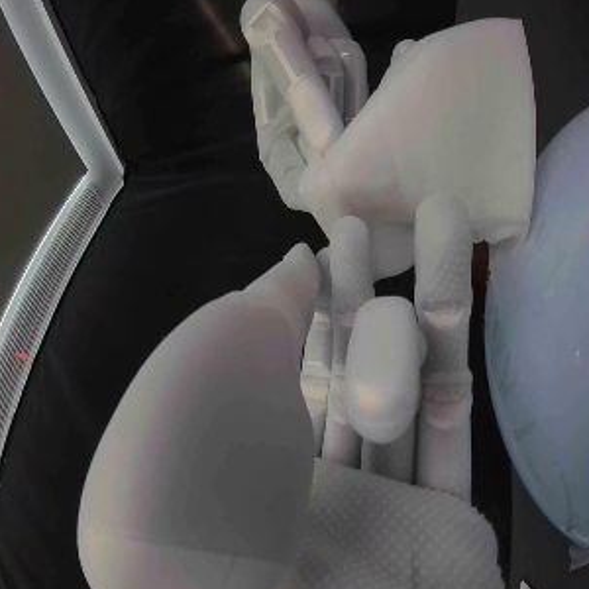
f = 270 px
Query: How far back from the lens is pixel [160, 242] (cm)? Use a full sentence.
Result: From the viewpoint of this photo, pixel [160, 242] is 106.3 cm away.
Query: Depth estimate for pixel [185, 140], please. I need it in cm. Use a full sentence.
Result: Pixel [185, 140] is at a depth of 120.4 cm.
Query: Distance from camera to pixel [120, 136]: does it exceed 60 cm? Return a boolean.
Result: true
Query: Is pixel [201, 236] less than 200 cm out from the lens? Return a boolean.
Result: true
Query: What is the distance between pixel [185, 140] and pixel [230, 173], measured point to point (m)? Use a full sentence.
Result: The real-world distance between pixel [185, 140] and pixel [230, 173] is approximately 0.315 m.
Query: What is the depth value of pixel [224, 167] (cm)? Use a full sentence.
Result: The camera sees pixel [224, 167] at a depth of 119.2 cm.
